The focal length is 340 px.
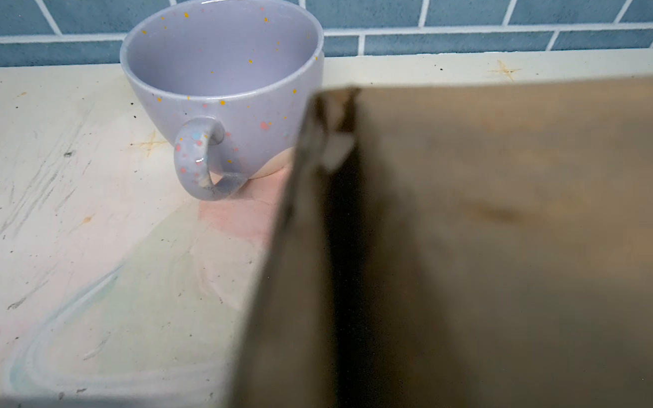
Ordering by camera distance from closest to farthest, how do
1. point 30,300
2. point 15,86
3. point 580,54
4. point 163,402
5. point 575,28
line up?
point 163,402 → point 30,300 → point 15,86 → point 580,54 → point 575,28

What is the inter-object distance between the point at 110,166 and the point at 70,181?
28 millimetres

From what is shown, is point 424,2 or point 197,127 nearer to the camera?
point 197,127

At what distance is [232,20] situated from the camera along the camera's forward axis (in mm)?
258

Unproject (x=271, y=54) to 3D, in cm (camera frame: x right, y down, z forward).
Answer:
(-4.2, -10.5, 26.9)

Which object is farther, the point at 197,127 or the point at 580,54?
the point at 580,54

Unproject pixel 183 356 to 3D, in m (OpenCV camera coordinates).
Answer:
(-0.075, 0.075, 0.172)

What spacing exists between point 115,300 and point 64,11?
313 millimetres

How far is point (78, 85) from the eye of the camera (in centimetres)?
33.2

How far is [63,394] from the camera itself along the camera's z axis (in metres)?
0.163

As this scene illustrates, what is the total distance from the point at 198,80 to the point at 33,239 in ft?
0.487

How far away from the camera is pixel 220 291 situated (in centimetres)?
19.5

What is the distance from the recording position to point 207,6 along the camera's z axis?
0.821 feet

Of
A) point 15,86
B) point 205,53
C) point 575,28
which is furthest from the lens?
point 575,28

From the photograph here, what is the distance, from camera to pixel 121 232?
225mm

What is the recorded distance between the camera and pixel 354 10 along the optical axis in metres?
0.366

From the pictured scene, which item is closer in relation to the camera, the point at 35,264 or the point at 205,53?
the point at 35,264

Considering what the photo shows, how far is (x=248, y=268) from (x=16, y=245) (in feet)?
0.496

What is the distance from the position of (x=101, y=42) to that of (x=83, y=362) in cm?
33.5

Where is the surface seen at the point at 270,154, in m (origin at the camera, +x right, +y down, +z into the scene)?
(-0.035, -0.028, 0.214)

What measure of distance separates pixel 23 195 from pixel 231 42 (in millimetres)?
179

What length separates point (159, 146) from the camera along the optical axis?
0.277m

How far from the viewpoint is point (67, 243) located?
0.220 meters
